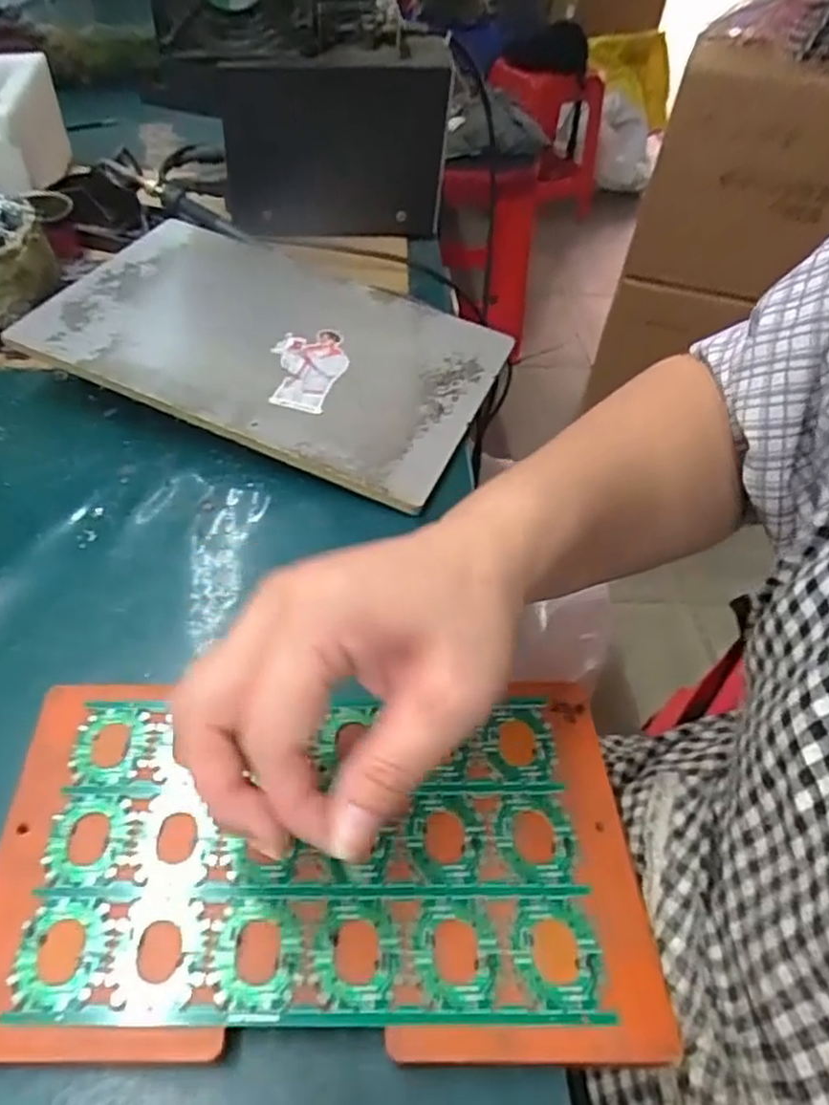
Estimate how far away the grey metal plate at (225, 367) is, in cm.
50.2
